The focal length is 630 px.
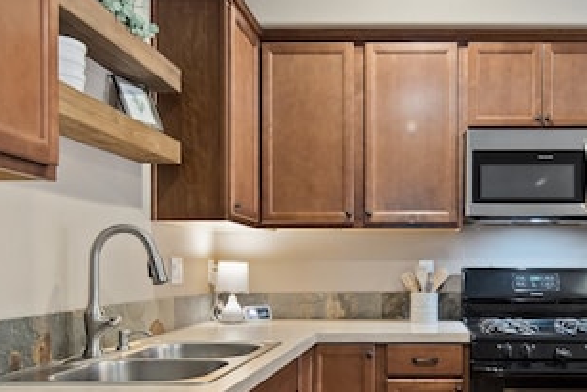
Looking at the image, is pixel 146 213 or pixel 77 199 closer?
pixel 77 199

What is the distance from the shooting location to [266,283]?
3.42 m

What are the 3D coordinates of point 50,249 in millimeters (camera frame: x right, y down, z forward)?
(-701, 170, 2051)

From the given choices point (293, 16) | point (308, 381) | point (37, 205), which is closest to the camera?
point (37, 205)

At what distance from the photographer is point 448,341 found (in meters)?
2.65

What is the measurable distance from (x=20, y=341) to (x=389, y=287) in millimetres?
1903

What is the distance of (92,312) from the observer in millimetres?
2046

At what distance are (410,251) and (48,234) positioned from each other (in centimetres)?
185

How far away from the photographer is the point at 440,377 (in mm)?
2636

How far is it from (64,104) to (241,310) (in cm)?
164

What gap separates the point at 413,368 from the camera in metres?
2.67

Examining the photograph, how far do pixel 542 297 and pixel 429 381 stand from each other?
2.84ft

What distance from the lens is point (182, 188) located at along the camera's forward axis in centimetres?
274

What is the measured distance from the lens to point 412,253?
3.32 metres

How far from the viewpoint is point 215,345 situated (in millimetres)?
2385

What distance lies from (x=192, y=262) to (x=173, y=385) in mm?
1579

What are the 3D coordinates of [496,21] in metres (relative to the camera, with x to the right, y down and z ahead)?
(0.97, -0.83, 2.99)

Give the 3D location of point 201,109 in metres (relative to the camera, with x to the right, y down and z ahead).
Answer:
(-0.35, -0.34, 2.75)

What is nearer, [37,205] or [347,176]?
[37,205]

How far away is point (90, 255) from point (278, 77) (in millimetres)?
1443

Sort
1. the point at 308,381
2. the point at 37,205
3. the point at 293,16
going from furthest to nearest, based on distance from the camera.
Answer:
the point at 293,16
the point at 308,381
the point at 37,205

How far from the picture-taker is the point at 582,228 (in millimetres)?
3146
